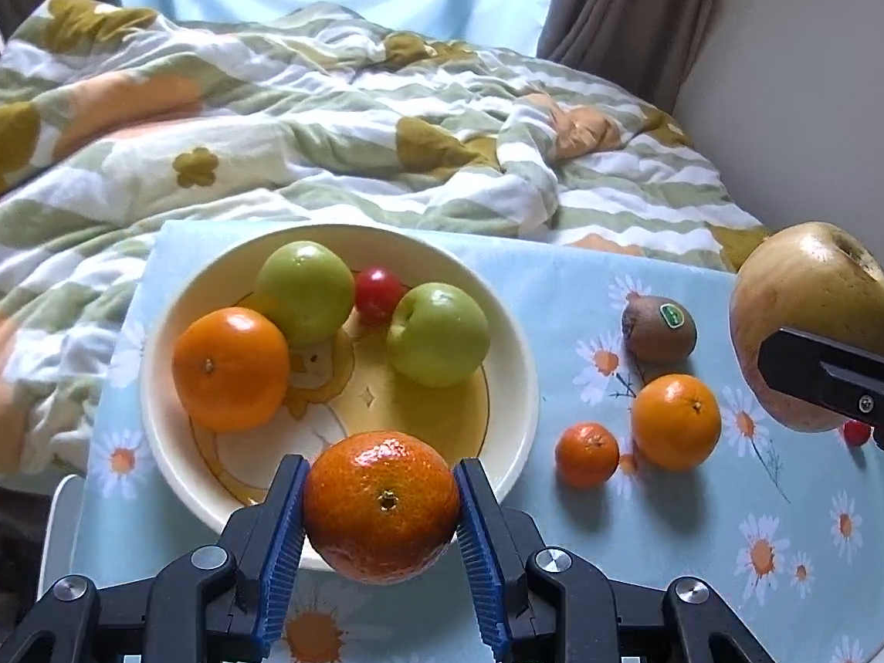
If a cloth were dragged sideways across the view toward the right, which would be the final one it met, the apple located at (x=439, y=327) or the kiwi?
the kiwi
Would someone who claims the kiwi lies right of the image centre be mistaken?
no
